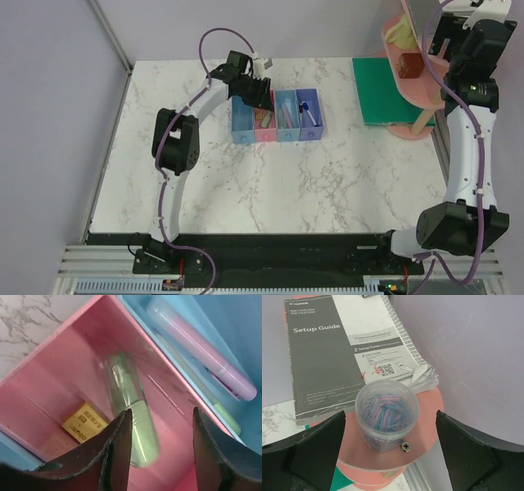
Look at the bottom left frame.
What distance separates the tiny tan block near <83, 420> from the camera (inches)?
7.0 inches.

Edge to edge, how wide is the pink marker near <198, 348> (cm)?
1.5 centimeters.

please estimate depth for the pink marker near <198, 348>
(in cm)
19.9 centimeters.

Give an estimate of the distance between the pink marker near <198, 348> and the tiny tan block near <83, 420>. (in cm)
9.7 centimeters.

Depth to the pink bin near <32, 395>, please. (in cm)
17.3 centimeters.

